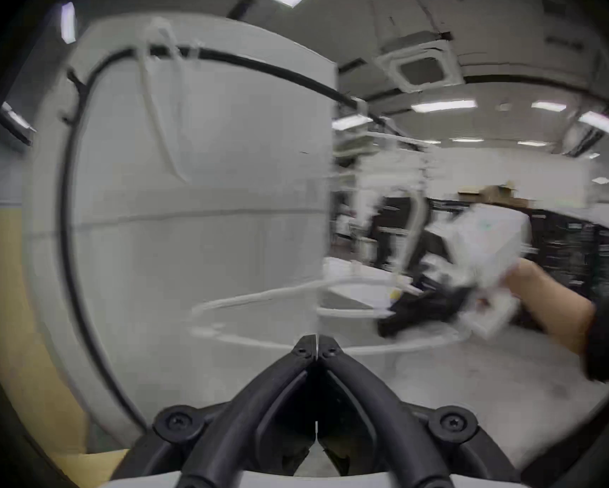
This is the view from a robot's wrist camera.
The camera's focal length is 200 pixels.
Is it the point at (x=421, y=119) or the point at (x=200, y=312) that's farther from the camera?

The point at (x=421, y=119)

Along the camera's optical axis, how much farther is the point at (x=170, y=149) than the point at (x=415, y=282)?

About 0.237 m

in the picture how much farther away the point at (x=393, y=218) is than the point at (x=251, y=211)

About 1.977 m

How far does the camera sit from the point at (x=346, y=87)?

About 3.986 m

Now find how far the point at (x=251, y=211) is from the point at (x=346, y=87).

About 5.172 m

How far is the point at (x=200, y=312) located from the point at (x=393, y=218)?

About 2.667 m

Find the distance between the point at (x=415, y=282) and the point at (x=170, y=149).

About 0.653 m

